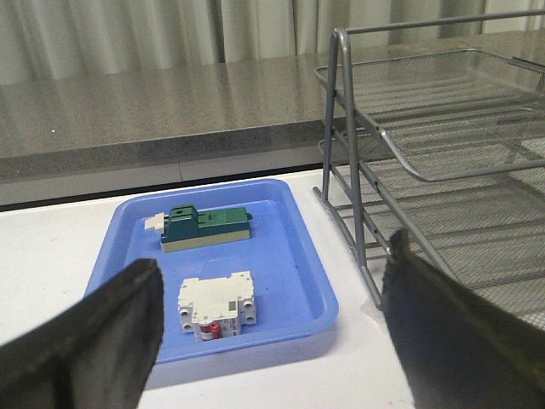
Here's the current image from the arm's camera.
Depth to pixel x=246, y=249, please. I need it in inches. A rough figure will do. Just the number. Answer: 22
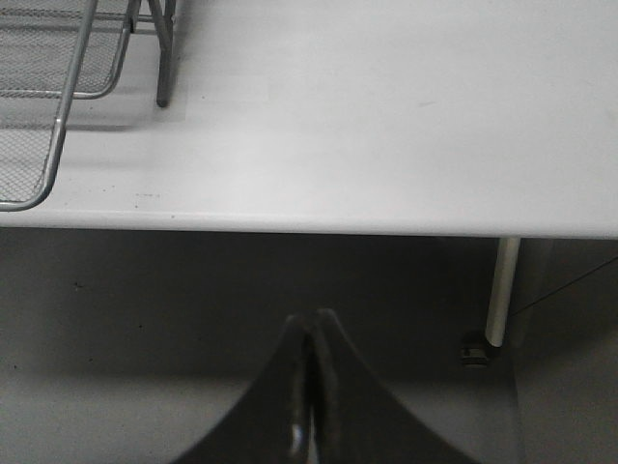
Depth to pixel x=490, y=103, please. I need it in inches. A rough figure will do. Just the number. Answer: 18
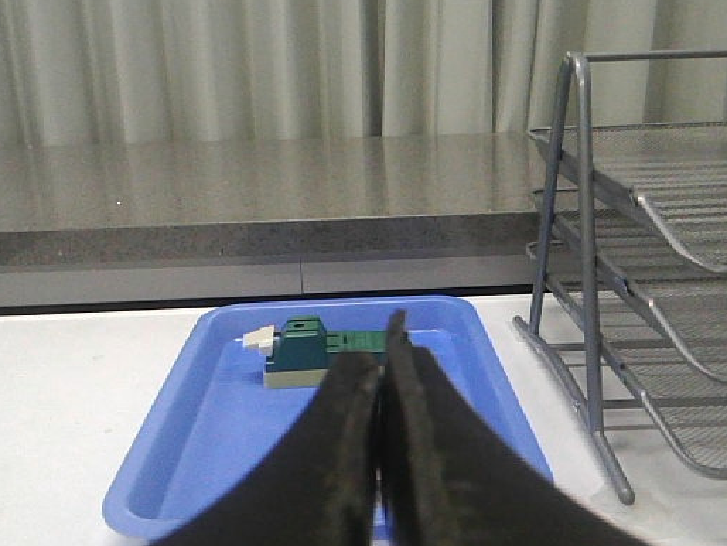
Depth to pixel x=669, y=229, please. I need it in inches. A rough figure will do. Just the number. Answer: 15
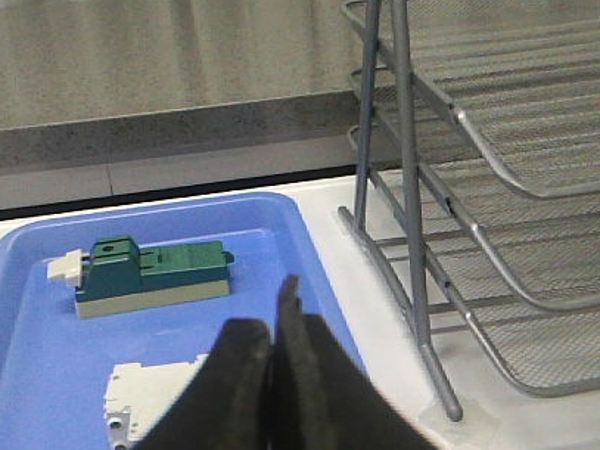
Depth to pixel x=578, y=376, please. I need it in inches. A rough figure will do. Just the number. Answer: 16
